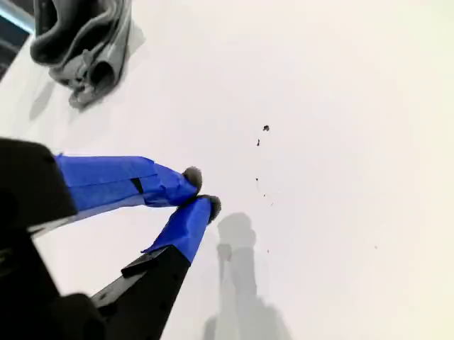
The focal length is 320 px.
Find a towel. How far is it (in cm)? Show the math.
Location: (89, 43)
Opposite edges: (30, 54), (126, 54)
Apparent size = 126 - 30 = 96 px
Real size: about 9.5 cm
Depth = focal length * real size / apparent size = 320 * 9.5 / 96 = 31.7 cm
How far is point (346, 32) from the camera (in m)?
0.15
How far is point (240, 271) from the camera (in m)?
0.14
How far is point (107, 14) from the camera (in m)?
0.29
